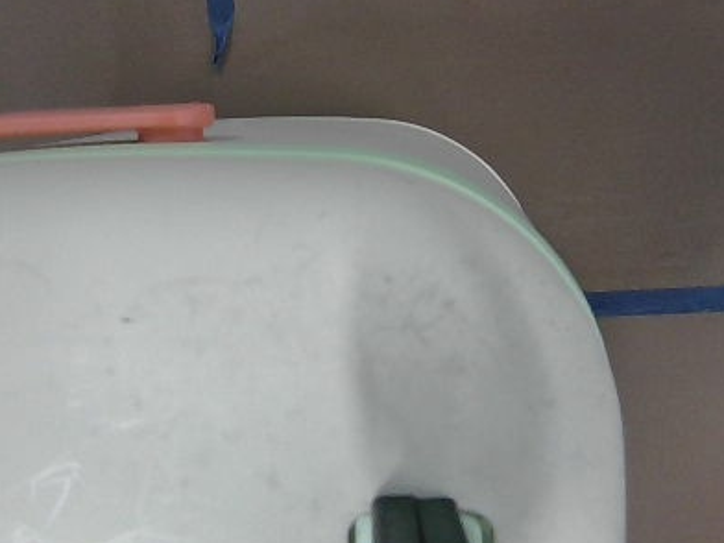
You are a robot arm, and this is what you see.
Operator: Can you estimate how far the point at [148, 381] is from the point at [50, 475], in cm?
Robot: ~2.8 cm
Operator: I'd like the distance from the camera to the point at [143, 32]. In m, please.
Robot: ~0.317 m
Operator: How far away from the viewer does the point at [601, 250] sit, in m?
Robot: ~0.320 m
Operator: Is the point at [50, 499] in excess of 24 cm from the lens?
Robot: no
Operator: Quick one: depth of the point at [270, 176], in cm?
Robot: ~16.3 cm
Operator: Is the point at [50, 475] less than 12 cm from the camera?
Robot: no
